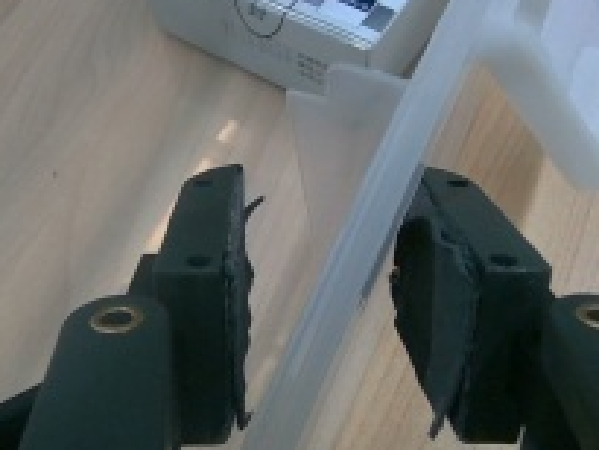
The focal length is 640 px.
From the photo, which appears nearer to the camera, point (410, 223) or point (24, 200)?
point (410, 223)

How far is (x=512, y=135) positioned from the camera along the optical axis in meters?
0.199

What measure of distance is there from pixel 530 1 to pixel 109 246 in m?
0.140

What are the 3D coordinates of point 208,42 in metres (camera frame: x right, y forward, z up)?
(-0.031, 0.214, 0.062)

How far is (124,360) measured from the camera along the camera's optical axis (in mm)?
70

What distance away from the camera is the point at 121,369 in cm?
6.8

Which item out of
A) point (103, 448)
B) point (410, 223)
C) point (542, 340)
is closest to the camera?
point (103, 448)

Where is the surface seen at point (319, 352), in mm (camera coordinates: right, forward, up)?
(3, 91, -18)

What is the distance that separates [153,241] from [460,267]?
0.126 m

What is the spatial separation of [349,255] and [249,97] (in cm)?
13.1

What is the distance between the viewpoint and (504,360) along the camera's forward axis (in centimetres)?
8.3

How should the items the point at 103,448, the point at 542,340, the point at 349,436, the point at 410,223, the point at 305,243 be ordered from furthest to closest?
the point at 305,243
the point at 349,436
the point at 410,223
the point at 542,340
the point at 103,448

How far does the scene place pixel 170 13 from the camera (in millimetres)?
213

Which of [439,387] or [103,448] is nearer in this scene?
[103,448]

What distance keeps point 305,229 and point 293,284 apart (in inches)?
0.71

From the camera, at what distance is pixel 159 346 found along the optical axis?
7.2 centimetres

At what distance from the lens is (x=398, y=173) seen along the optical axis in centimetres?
9.5

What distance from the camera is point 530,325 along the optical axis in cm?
8.1

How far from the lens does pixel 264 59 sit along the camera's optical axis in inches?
8.02

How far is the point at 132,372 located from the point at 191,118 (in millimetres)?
153

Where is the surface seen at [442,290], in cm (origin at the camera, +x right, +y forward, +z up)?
(2.0, 8.9, -0.9)

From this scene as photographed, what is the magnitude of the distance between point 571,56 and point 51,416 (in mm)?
96

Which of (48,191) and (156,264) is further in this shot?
(48,191)
